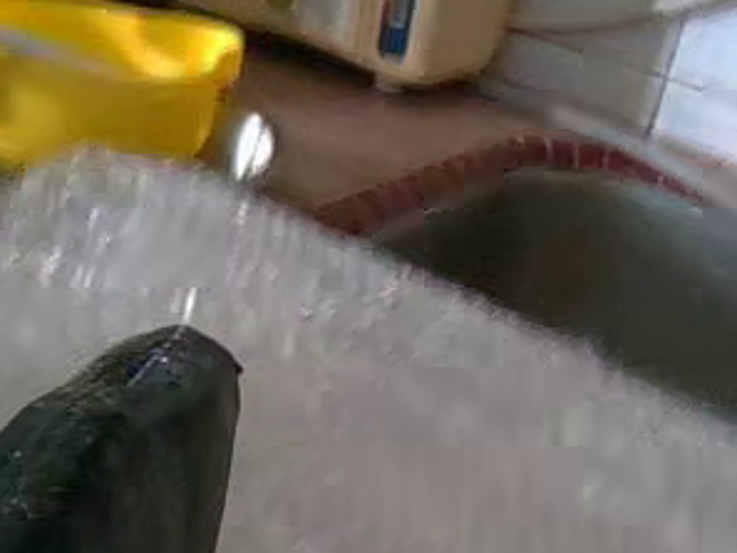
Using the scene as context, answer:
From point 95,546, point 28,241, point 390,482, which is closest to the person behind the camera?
point 95,546

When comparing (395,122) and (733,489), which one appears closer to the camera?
(733,489)

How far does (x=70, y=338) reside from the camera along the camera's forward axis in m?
0.256

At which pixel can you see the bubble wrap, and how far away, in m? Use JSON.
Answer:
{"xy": [490, 549], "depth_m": 0.207}

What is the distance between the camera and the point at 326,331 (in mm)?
272

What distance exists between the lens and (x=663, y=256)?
58.8 cm

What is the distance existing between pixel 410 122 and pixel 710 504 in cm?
37.6

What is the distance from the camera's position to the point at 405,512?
21.5 centimetres

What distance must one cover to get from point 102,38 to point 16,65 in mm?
95

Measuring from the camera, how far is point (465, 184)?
53.1 centimetres

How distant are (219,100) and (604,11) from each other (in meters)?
0.355

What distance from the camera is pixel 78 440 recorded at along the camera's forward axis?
75mm

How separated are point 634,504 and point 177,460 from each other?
0.164 m

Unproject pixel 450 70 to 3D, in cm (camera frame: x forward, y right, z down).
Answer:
(59.0, 4.8, -12.3)

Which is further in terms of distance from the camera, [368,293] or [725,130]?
[725,130]

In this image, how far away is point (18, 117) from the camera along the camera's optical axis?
0.356m

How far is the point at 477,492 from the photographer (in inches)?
8.76

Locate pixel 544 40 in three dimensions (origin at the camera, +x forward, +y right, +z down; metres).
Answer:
(0.689, 0.122, -0.165)
